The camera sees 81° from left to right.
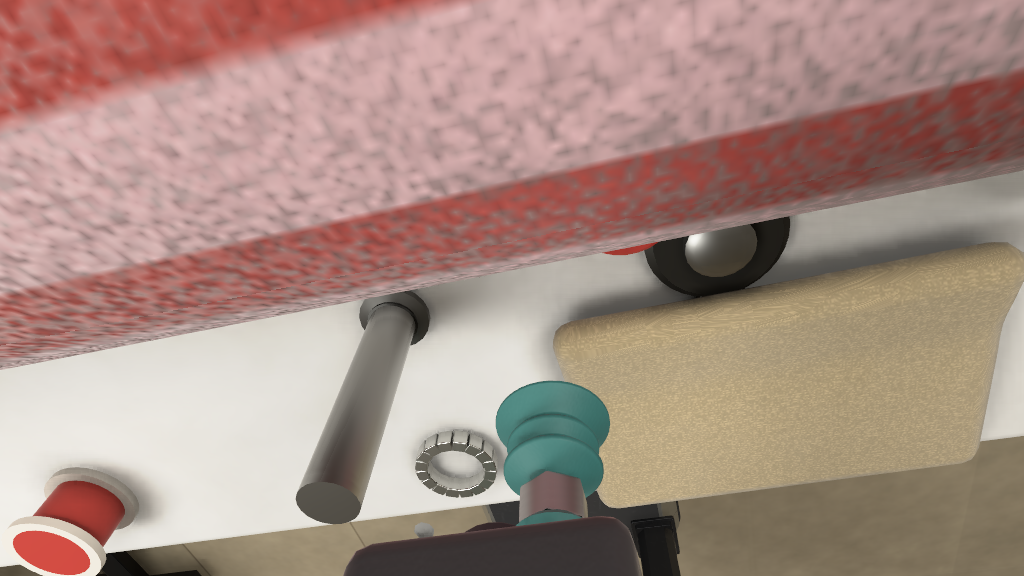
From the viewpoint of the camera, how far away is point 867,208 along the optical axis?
0.42m

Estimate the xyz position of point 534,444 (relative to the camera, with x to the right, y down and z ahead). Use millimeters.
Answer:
(4, 30, 116)

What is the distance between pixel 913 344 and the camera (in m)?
0.43

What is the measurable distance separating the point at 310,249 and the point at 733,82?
0.370 ft

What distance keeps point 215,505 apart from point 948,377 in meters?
0.68

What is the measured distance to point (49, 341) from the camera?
0.675 ft

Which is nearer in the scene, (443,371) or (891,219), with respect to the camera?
(891,219)

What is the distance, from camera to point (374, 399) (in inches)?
15.05

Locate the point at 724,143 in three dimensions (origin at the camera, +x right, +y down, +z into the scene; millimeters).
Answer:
(49, -33, 139)

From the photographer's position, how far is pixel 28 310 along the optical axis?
180 millimetres

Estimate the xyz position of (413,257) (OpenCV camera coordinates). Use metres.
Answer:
(-0.029, -0.009, 0.175)

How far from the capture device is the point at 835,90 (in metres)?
0.13

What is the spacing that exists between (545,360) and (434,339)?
9.4cm

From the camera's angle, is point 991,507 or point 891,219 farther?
point 991,507

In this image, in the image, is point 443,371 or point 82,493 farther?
point 82,493

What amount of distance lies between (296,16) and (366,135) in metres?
0.03

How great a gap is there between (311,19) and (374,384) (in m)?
0.30

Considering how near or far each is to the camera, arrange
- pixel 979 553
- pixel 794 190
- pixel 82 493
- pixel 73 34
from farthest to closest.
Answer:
pixel 979 553 > pixel 82 493 > pixel 794 190 > pixel 73 34

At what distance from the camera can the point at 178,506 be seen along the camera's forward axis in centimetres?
63.0

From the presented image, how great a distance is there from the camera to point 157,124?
0.13m

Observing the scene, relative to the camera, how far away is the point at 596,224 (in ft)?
0.55

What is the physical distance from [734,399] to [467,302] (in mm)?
222

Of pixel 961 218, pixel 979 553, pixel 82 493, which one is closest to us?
pixel 961 218
